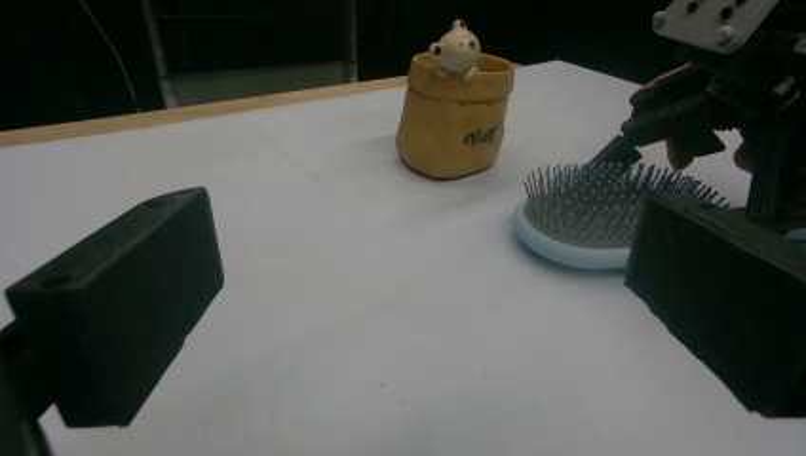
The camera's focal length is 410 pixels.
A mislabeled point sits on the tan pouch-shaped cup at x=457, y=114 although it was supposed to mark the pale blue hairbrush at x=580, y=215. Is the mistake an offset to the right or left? Left.
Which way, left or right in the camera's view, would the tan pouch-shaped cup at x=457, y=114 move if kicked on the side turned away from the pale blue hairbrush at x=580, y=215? Right.
